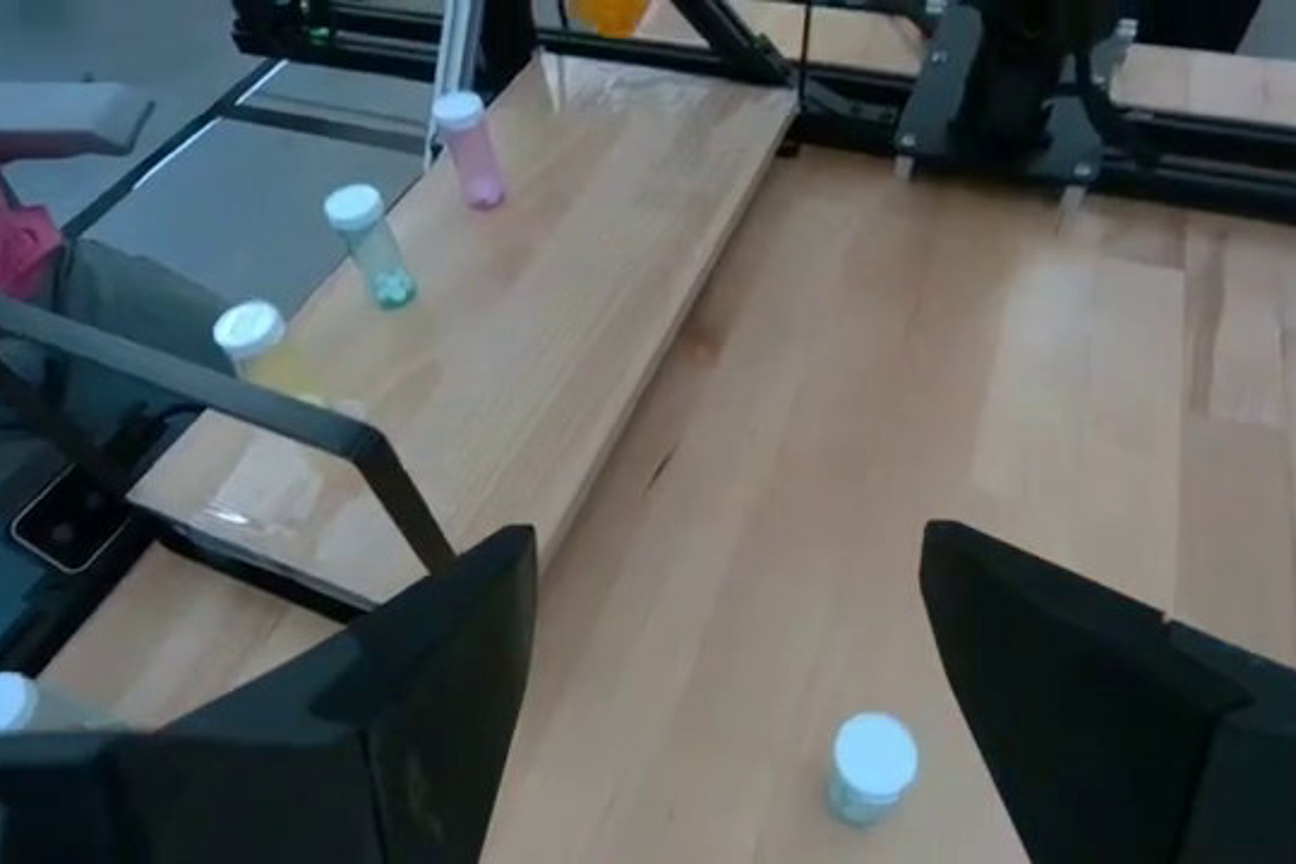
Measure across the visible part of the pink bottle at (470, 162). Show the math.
True size ≈ 6.5 cm
Opposite edges: (453, 95), (483, 208)
Size in pixels = √((483 - 453)² + (208 - 95)²) = 117 px
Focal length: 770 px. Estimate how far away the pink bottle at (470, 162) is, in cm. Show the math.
Distance = focal length × true size / size in pixels = 770 × 6.5 / 117 = 42.8 cm
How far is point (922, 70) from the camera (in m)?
0.545
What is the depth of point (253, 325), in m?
0.325
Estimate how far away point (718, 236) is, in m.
0.434
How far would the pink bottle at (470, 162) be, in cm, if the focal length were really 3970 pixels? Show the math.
Distance = focal length × true size / size in pixels = 3970 × 6.5 / 117 = 220.6 cm
